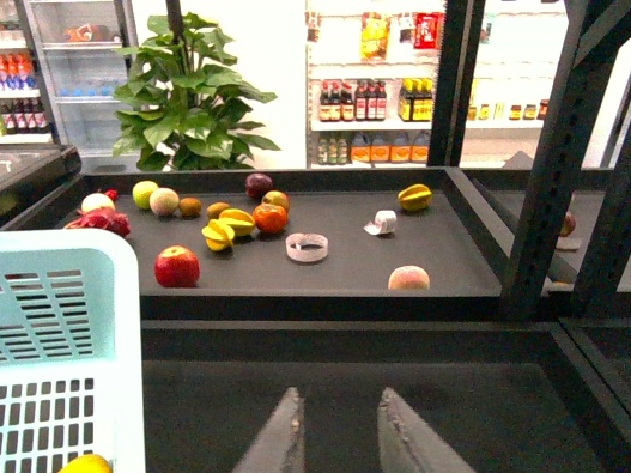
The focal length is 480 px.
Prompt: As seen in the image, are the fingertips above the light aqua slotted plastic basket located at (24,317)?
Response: Nope.

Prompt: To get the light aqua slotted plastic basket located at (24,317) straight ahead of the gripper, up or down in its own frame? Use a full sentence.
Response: In the tool frame, pointing straight at the light aqua slotted plastic basket located at (24,317) requires the gripper to move down.

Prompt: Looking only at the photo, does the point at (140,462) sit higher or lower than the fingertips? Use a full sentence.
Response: In the photo, the point at (140,462) appears lower than the fingertips.

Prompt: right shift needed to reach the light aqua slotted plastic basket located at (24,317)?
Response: nope

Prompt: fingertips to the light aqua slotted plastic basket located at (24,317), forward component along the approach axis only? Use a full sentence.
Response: Along the gripper's pointing direction, the light aqua slotted plastic basket located at (24,317) lies ahead of the fingertips by 11.0 inches.

